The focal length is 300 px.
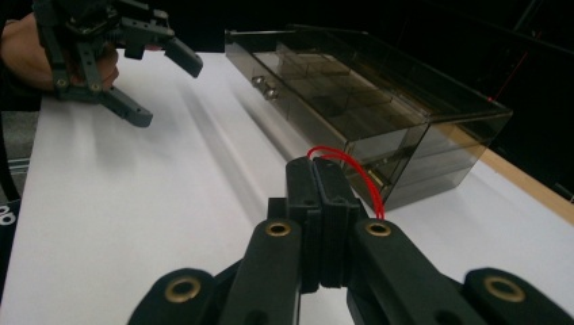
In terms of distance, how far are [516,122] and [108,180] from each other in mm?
2003

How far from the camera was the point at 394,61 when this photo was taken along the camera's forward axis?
1.254 ft

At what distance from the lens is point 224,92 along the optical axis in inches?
16.39

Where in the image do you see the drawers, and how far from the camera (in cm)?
(266, 84), 26.5 cm

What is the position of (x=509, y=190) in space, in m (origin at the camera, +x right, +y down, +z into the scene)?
(0.278, 0.035, 0.364)

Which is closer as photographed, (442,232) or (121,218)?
(121,218)

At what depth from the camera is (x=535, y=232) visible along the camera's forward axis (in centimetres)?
31.0

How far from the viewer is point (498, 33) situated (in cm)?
101.5

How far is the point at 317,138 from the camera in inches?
8.72

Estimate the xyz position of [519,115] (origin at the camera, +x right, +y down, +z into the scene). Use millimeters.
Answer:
(1291, -259, 1619)

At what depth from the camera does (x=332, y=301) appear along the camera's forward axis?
0.676 feet

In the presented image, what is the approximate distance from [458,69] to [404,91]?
1.214 metres

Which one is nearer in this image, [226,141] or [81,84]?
[81,84]

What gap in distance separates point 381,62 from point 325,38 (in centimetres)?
8.2

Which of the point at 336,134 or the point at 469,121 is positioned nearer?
the point at 336,134

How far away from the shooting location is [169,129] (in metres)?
0.326

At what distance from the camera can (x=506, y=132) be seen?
168.0 centimetres

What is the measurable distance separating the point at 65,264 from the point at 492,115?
1.172 ft
